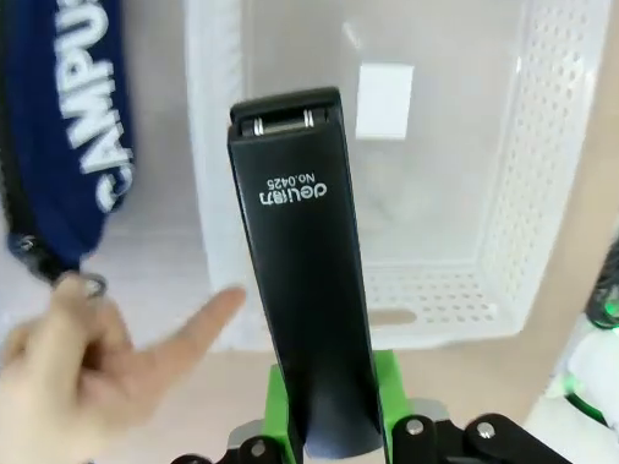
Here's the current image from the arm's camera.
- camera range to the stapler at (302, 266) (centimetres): 10.9
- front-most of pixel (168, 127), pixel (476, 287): pixel (168, 127)
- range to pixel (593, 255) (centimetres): 36.2
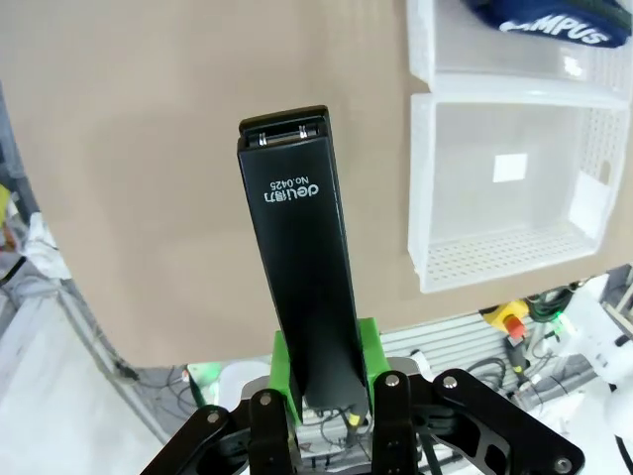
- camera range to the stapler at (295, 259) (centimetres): 11.1
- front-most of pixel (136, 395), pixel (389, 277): pixel (389, 277)
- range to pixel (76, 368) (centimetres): 138.4
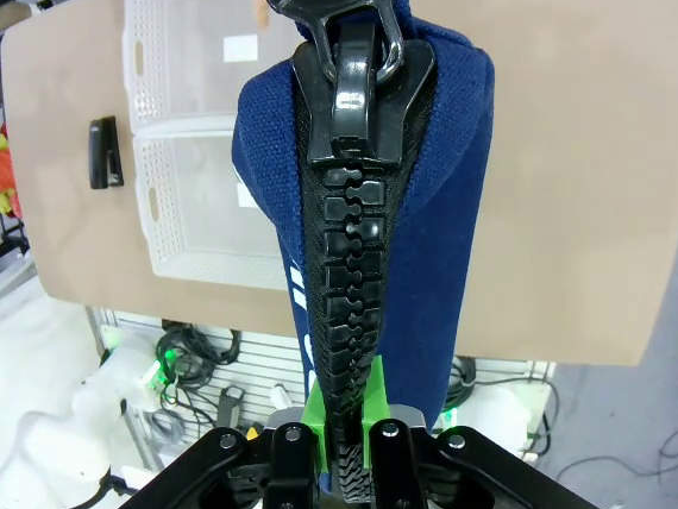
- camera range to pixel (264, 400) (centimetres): 95.5
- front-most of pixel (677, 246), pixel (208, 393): pixel (677, 246)
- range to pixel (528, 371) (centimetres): 76.4
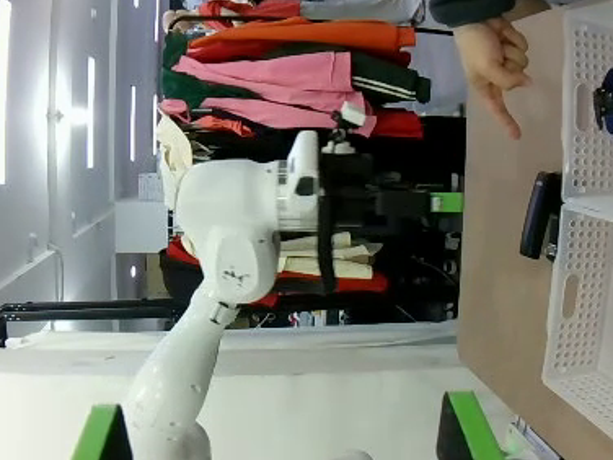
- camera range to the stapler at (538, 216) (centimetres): 72.8
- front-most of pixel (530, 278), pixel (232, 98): pixel (530, 278)
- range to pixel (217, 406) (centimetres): 198.2
